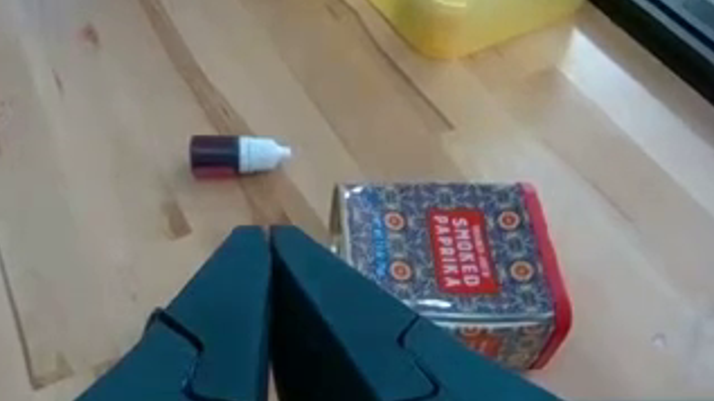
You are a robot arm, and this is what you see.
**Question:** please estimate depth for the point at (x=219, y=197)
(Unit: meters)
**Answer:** The point at (x=219, y=197) has a depth from the camera of 0.350 m.

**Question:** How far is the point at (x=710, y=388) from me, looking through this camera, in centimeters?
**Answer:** The camera sees the point at (x=710, y=388) at a depth of 32.4 cm.

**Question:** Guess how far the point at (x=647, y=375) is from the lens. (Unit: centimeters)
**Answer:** Seen from the camera, the point at (x=647, y=375) lies at a depth of 32.3 cm.

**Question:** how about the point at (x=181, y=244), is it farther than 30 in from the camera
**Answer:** Nope.

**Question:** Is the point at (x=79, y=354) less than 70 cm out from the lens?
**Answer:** Yep.

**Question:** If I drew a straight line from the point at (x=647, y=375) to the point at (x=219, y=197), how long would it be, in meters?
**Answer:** The 3D distance between the point at (x=647, y=375) and the point at (x=219, y=197) comes to 0.193 m.

